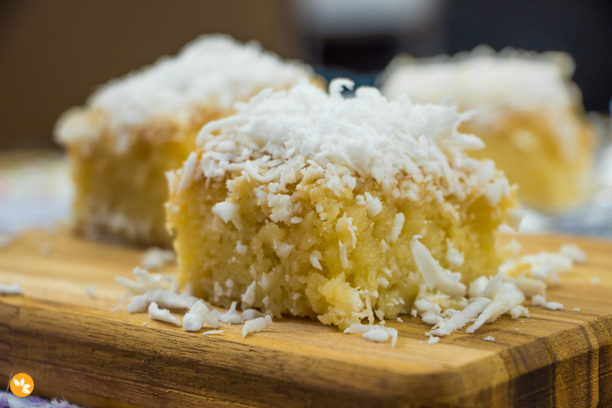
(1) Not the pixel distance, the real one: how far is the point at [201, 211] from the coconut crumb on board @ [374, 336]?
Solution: The direct distance between the point at [201, 211] and the coconut crumb on board @ [374, 336] works out to 5.3 cm.
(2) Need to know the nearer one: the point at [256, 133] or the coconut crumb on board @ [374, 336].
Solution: Between the point at [256, 133] and the coconut crumb on board @ [374, 336], the one closer to the camera is the coconut crumb on board @ [374, 336].
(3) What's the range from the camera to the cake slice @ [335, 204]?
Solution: The camera is separated from the cake slice @ [335, 204] by 18.9 cm.
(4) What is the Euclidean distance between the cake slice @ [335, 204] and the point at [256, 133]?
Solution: The point at [256, 133] lies at a distance from the cake slice @ [335, 204] of about 2.8 cm.
